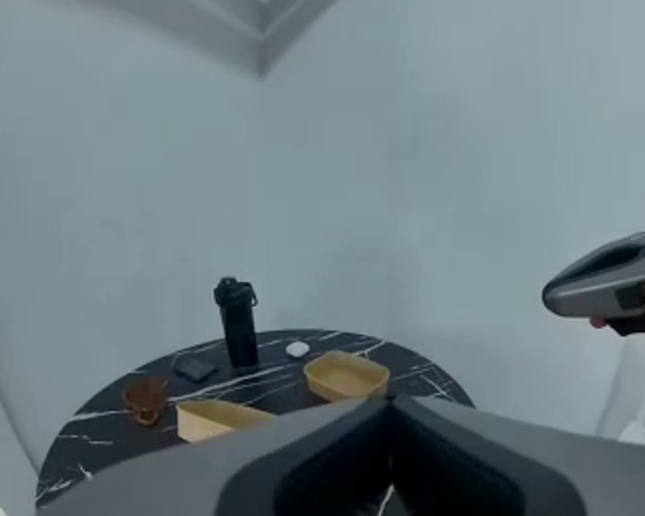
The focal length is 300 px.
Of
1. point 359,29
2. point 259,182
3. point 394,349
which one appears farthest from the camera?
point 259,182

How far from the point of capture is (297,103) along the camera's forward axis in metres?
1.055

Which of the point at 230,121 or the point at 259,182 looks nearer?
the point at 230,121

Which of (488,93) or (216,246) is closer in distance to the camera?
(488,93)

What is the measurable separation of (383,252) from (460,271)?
25.8 centimetres

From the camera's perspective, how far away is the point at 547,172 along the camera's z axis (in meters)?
0.704

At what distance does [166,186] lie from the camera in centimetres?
80.7

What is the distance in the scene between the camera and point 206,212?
0.941m

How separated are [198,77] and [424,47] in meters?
0.719

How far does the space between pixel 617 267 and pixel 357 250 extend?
87.7 cm

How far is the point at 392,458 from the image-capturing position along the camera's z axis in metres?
0.096

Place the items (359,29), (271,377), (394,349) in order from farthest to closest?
1. (359,29)
2. (394,349)
3. (271,377)

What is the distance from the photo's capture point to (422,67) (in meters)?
0.827

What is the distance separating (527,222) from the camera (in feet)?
2.483

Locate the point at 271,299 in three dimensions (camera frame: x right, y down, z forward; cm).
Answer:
(-20.7, 16.5, 123.2)

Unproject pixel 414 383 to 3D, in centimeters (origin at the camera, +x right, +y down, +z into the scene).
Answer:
(18.6, 27.0, 59.9)

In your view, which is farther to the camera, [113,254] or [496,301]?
[496,301]

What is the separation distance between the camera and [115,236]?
2.247ft

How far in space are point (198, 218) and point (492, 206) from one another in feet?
2.902

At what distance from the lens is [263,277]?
119.1 centimetres

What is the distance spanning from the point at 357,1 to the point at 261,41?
1.384 ft

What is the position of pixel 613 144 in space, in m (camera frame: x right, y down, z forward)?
(0.818, -0.331, 0.590)

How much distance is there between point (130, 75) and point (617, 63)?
1.357 meters
